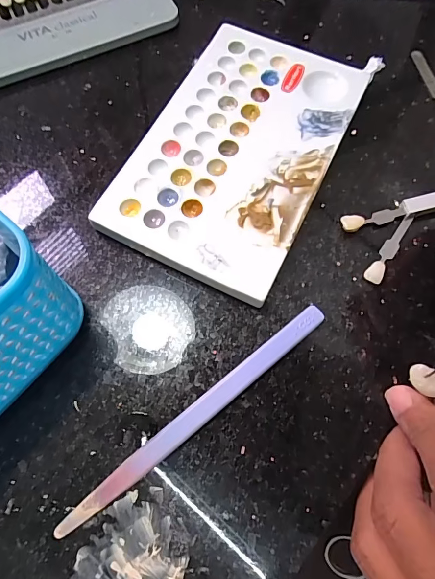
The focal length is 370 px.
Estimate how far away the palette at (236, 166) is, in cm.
19.8
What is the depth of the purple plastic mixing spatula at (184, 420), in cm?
15.7
